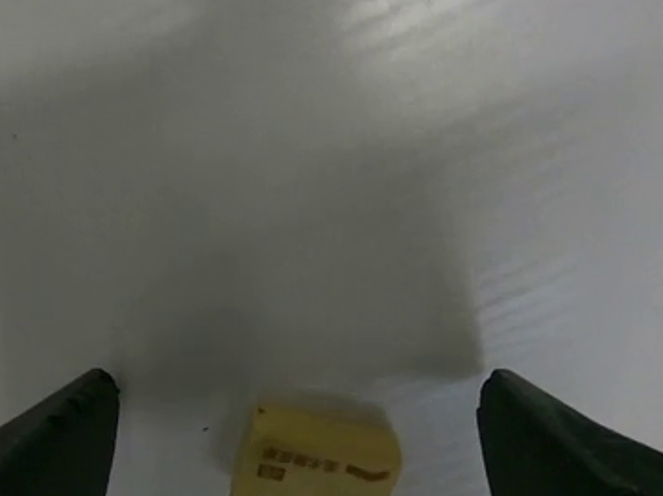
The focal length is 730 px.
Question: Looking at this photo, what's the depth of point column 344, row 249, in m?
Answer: 0.146 metres or so.

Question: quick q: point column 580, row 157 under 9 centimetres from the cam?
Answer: nope

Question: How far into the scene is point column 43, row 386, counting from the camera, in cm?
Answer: That's 14.9 centimetres.

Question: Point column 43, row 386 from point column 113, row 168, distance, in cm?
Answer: I get 5.0 centimetres.

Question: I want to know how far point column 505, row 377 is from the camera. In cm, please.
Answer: Looks like 13.5 centimetres.

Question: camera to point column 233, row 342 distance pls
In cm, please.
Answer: 15.0 centimetres, roughly.

